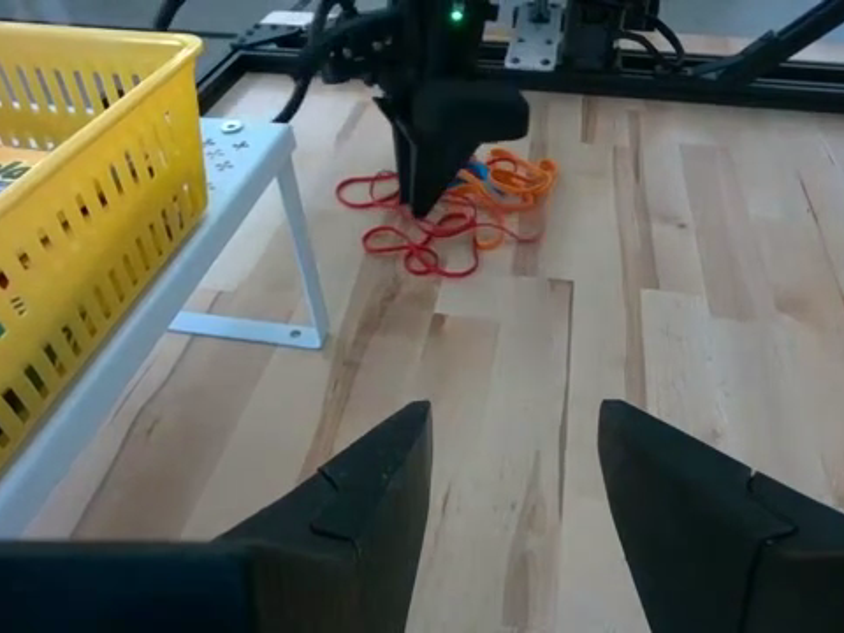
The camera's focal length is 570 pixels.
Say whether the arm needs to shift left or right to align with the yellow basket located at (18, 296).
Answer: Left.
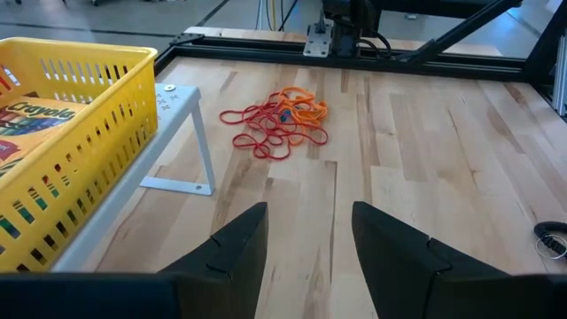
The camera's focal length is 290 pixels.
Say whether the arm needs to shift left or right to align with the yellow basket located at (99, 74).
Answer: Left.
